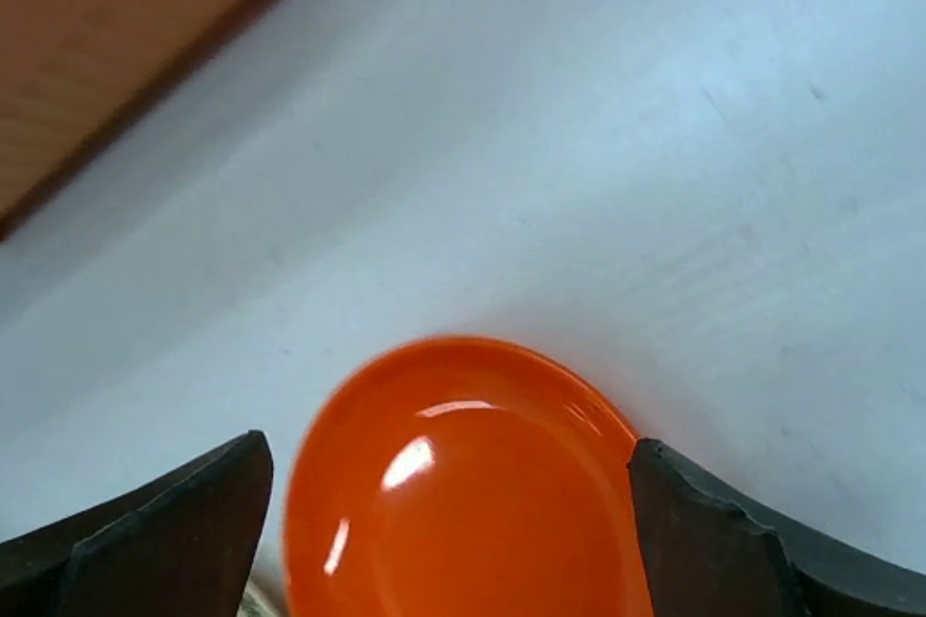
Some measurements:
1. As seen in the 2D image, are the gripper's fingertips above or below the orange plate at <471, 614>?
In the 2D image, the gripper's fingertips are above the orange plate at <471, 614>.
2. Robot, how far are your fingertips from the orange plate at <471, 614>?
The fingertips are 10.7 centimetres from the orange plate at <471, 614>.
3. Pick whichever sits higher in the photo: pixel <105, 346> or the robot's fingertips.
In the photo, pixel <105, 346> appears higher than the robot's fingertips.
